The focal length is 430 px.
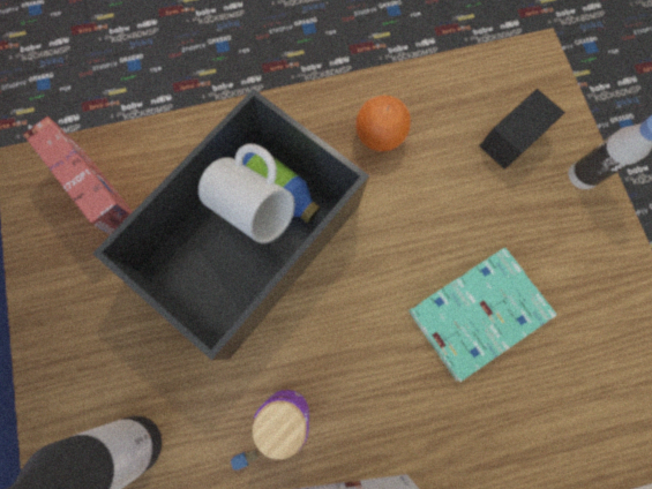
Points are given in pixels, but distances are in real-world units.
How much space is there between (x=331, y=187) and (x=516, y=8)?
1560 mm

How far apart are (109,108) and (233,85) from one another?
0.468 metres

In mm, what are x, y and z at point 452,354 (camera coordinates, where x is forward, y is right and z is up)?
(611, 177, -154)

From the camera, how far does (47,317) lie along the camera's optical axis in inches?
24.35

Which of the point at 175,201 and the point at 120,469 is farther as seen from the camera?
the point at 175,201

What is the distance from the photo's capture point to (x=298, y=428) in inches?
17.94

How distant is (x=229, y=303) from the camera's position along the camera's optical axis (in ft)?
2.069

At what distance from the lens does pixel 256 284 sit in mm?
639

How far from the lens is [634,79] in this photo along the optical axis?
1.688 meters

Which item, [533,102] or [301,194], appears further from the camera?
[533,102]

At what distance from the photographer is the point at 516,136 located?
65.0 cm

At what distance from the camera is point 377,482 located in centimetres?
56.3

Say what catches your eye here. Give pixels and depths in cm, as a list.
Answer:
- jar (282, 424): 45.6 cm
- book (481, 314): 62.7 cm
- box (79, 175): 57.4 cm
- plug (244, 459): 57.2 cm

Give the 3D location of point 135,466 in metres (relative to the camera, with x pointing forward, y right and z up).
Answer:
(0.493, -0.222, -0.259)

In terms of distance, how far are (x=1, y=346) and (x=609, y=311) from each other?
2.993 feet

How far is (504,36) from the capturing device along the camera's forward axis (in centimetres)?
171.7

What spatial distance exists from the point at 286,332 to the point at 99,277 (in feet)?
0.961

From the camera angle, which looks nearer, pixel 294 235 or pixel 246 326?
pixel 246 326
